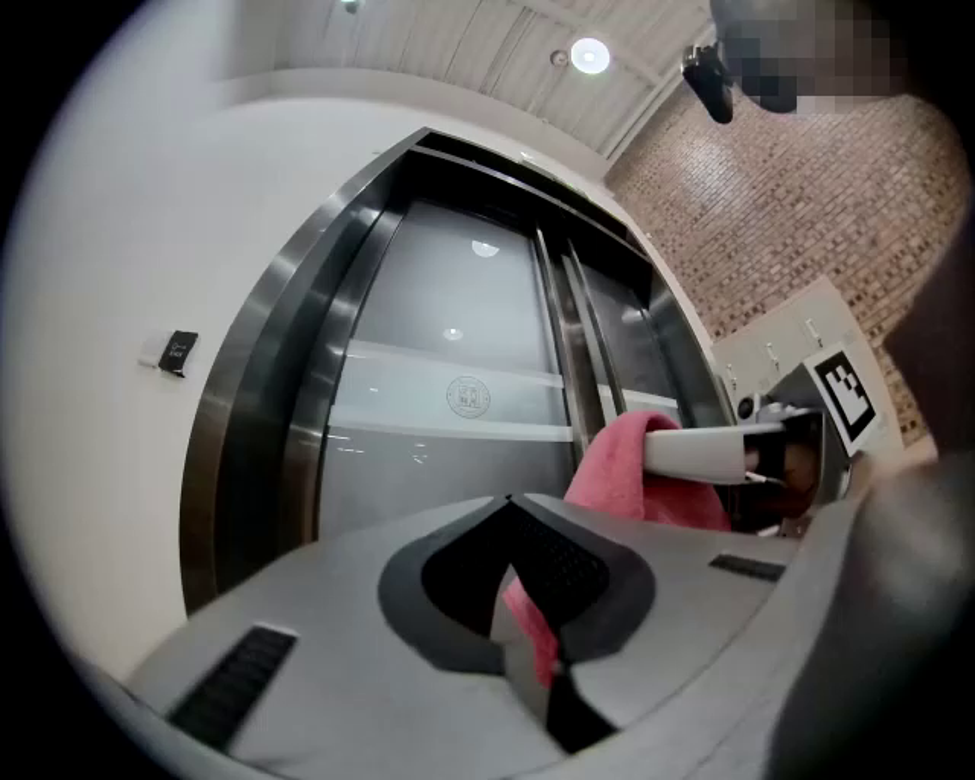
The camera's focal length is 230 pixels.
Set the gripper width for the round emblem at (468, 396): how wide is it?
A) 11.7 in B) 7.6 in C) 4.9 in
C
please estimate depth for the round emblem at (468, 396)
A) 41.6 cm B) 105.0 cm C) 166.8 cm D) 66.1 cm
D
